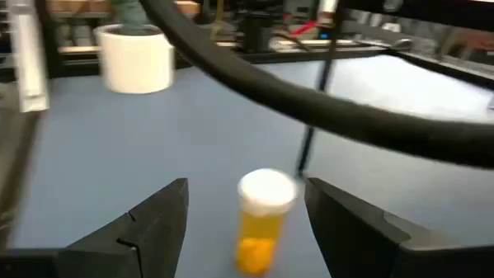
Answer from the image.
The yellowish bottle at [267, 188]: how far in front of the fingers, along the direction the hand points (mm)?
22

